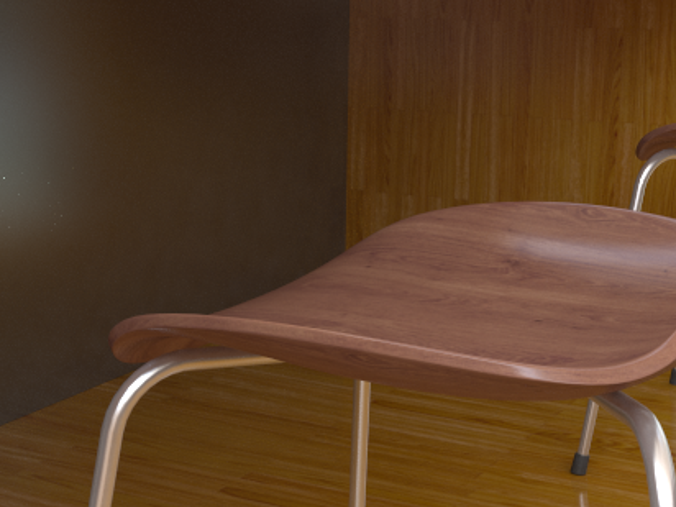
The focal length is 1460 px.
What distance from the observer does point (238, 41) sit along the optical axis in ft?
7.12

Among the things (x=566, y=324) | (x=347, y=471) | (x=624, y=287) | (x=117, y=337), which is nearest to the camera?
(x=117, y=337)

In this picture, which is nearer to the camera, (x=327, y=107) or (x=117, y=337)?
(x=117, y=337)

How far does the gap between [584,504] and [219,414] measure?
50 centimetres

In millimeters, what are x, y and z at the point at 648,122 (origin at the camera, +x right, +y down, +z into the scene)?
(474, -200, 2277)

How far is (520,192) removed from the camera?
239 centimetres

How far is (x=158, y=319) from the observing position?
706 millimetres

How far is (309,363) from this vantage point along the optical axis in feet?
2.23

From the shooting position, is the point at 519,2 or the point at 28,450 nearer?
the point at 28,450

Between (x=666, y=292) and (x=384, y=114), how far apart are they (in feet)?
5.35

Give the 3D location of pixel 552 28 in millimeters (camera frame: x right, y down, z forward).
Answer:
(333, -351, 2321)

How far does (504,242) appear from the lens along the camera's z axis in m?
0.97

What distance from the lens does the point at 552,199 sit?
7.78ft

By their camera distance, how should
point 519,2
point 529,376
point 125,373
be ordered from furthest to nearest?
point 519,2
point 125,373
point 529,376

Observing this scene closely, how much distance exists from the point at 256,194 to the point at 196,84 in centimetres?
25

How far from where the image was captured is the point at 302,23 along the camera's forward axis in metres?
2.34

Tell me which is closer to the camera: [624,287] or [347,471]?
[624,287]

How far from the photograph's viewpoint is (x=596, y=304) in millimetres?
861

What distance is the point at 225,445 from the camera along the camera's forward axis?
1.71 metres

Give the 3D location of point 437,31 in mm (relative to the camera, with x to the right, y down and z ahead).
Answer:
(161, -362, 2411)

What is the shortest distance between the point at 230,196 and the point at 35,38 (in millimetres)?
518

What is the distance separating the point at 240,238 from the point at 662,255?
1.35 m

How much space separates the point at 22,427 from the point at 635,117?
1.08 meters
